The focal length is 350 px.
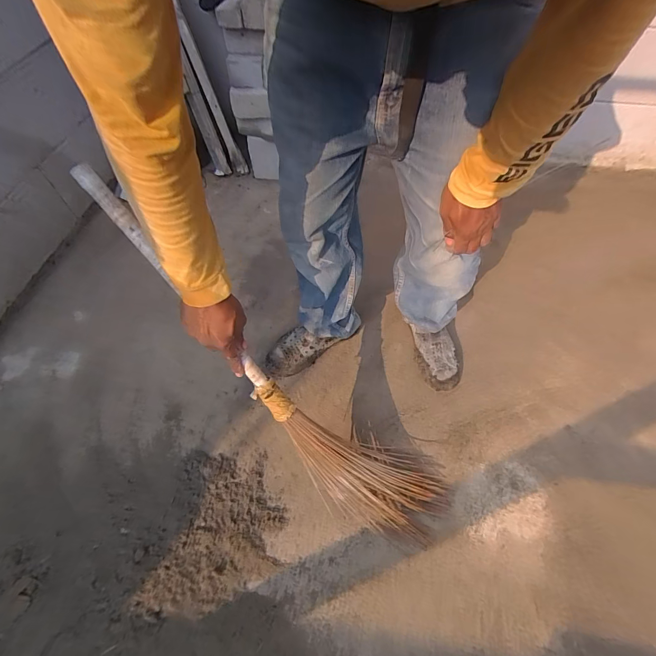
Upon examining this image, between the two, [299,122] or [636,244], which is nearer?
[299,122]

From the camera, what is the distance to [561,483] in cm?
79.5

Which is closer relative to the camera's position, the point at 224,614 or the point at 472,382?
the point at 224,614

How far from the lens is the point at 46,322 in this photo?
1.013 m

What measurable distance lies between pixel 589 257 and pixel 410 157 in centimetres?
100.1

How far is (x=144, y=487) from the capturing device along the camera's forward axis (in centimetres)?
79.4

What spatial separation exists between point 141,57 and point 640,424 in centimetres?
117.9

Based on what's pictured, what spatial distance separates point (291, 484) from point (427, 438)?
336 mm

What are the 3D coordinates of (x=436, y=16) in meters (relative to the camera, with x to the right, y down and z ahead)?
(0.124, -0.358, 0.406)

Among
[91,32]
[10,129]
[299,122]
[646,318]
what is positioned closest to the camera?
[91,32]

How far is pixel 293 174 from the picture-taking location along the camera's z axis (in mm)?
555

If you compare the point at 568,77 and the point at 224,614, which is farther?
the point at 224,614

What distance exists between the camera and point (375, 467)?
0.734 metres

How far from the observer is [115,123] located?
1.033ft

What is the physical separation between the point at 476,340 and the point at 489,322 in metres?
0.083

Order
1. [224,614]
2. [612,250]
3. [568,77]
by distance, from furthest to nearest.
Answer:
1. [612,250]
2. [224,614]
3. [568,77]

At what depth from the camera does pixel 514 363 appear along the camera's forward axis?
0.970m

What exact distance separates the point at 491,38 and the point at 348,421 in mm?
742

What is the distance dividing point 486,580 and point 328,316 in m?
0.634

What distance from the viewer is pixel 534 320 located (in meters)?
1.055

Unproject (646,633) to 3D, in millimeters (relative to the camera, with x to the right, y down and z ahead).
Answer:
(589, 564, 654)

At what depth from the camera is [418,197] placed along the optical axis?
0.573 m

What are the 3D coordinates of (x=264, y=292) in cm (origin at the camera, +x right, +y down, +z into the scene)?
(-19.4, -10.8, 109.0)
